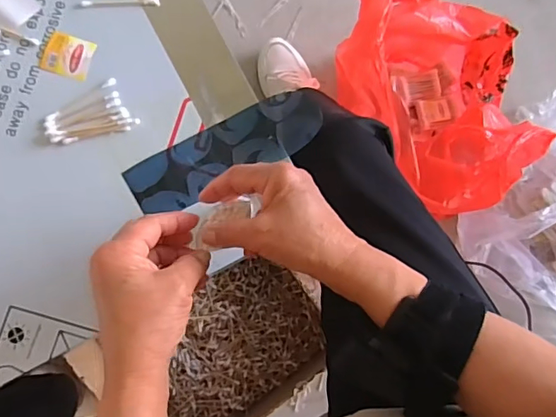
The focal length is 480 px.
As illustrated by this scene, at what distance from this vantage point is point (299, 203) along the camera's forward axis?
0.339 m

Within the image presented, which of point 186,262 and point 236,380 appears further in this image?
point 236,380

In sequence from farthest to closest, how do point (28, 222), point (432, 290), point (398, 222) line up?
point (28, 222)
point (398, 222)
point (432, 290)

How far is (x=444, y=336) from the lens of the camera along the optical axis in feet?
0.981

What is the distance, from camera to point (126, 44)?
481 mm

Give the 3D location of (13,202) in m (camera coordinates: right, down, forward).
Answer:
(-0.247, -0.005, 0.473)

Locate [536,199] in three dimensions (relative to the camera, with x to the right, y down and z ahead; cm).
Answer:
(43.9, -1.4, 79.1)

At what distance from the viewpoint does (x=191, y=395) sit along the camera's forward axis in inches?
33.07

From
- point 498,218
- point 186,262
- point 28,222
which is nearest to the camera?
point 186,262

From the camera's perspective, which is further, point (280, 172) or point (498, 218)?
point (498, 218)

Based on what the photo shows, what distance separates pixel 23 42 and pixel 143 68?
116 mm

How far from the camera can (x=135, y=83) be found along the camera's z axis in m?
0.477

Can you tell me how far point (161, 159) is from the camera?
47.1 cm

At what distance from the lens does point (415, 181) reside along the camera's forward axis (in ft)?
2.254

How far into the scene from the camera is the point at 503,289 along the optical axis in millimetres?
697

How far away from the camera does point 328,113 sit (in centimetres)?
50.2

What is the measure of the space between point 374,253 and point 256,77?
2.251ft

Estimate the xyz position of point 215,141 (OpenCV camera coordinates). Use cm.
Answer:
(-5.9, -6.4, 47.2)

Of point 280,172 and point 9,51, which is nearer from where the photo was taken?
point 280,172

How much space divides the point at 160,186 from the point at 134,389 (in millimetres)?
217

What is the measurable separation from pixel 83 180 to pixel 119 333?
0.209m

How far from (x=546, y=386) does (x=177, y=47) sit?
1.381ft

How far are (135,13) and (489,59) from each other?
599 millimetres
